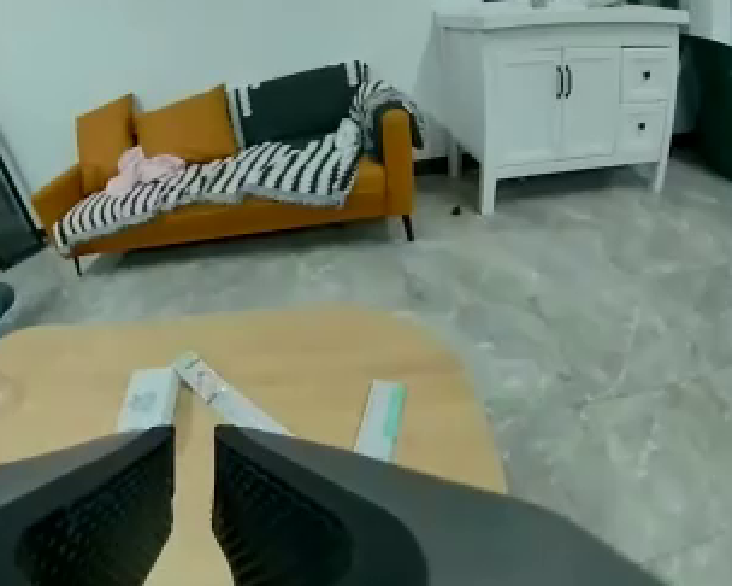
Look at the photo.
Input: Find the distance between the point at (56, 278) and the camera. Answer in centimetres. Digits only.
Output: 154.9
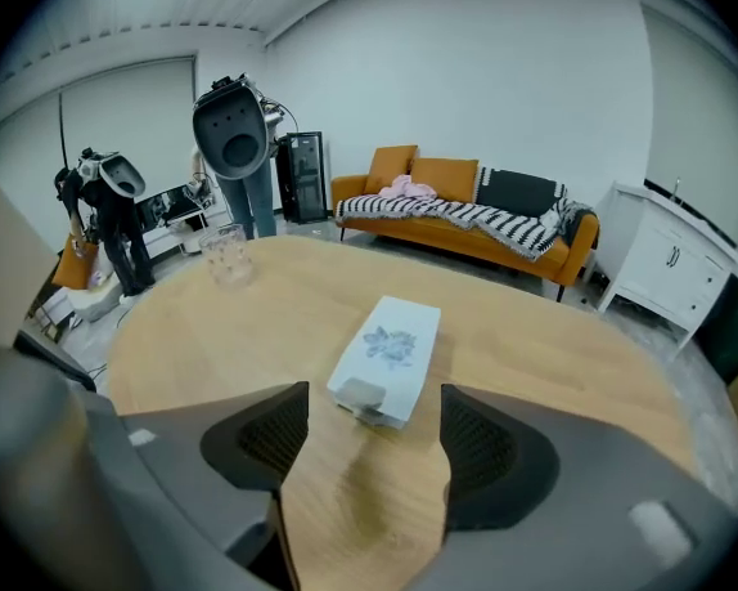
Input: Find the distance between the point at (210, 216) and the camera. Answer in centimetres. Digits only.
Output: 210.3
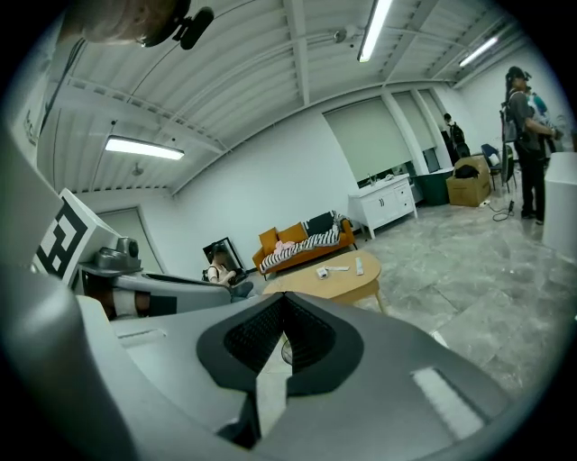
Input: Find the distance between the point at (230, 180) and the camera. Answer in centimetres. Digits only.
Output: 276.3
